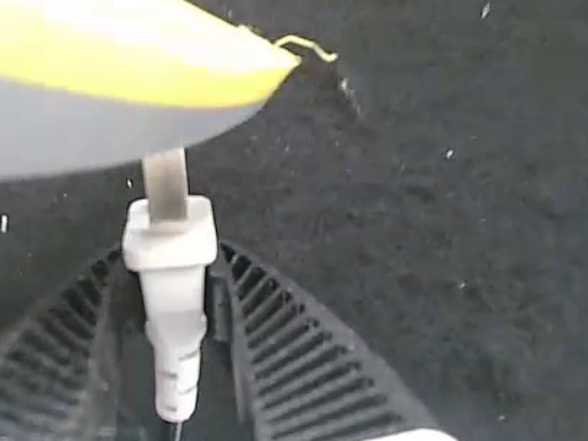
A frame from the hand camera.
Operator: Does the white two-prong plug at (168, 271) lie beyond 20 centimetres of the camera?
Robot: no
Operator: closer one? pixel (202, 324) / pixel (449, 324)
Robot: pixel (202, 324)
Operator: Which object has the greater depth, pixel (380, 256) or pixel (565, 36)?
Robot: pixel (565, 36)
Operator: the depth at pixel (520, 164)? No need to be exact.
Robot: roughly 23 centimetres
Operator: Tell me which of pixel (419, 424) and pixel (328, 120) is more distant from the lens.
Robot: pixel (328, 120)
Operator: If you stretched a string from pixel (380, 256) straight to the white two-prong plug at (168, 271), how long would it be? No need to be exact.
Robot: roughly 10 centimetres
